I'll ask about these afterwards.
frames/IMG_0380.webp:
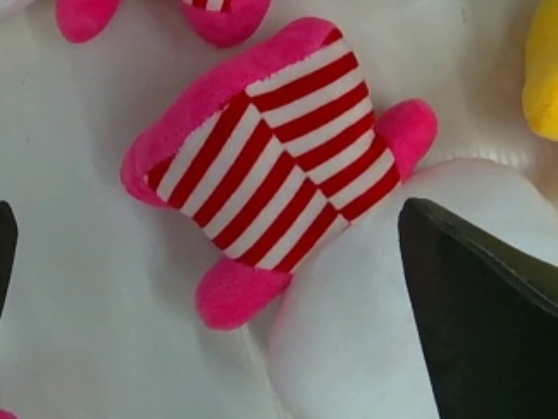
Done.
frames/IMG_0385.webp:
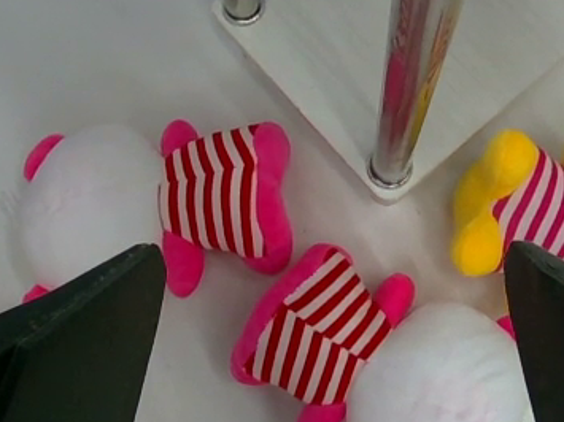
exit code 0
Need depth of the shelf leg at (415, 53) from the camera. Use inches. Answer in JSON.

{"answer_in": 9}

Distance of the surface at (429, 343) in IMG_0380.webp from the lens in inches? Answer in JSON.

{"answer_in": 5}

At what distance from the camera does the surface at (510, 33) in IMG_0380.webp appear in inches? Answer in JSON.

{"answer_in": 13}

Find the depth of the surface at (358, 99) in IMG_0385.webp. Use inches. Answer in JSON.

{"answer_in": 17}

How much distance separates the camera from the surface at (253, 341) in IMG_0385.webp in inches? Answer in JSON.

{"answer_in": 15}

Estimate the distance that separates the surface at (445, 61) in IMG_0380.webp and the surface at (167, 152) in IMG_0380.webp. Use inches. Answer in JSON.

{"answer_in": 6}

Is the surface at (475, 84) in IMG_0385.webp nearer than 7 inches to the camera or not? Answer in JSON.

{"answer": false}

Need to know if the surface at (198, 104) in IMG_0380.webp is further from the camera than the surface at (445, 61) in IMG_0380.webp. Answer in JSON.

{"answer": false}

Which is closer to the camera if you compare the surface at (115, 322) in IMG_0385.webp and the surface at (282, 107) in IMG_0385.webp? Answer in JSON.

{"answer": "surface at (115, 322) in IMG_0385.webp"}

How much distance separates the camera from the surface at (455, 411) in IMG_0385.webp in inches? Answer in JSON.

{"answer_in": 14}

